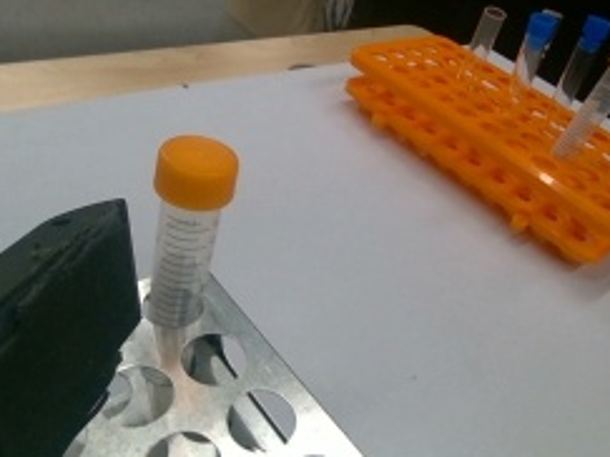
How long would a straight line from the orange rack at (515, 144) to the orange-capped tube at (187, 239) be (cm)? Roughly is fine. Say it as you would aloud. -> Twenty-eight centimetres.
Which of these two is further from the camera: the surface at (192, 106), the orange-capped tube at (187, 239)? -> The surface at (192, 106).
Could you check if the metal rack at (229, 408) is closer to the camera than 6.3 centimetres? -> No.
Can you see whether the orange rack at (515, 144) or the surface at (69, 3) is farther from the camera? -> The surface at (69, 3).
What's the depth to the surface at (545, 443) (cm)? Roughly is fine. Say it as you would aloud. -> Twenty-five centimetres.
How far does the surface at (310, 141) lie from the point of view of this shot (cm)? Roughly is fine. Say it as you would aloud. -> Forty centimetres.
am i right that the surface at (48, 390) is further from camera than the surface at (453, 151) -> No.
